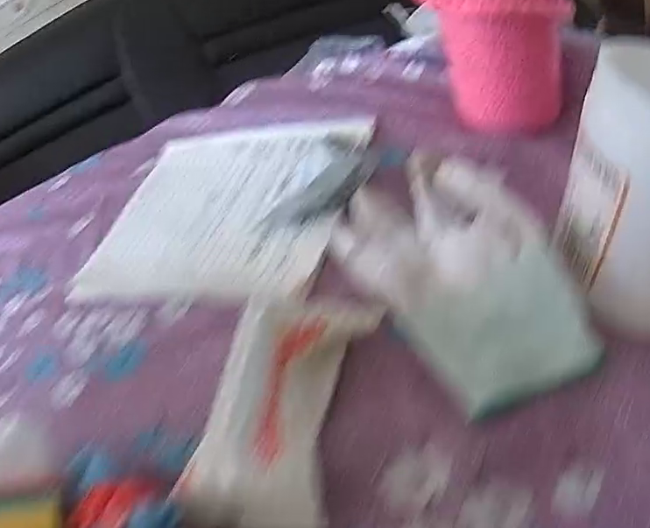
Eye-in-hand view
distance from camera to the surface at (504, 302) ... 0.216 m
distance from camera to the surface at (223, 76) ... 1.216 m
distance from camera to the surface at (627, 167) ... 0.175 m
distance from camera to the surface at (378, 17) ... 1.175 m
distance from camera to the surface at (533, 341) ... 0.208 m
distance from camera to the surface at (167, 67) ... 1.208 m
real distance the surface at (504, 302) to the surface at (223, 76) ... 1.145 m
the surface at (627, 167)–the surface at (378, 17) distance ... 1.140 m
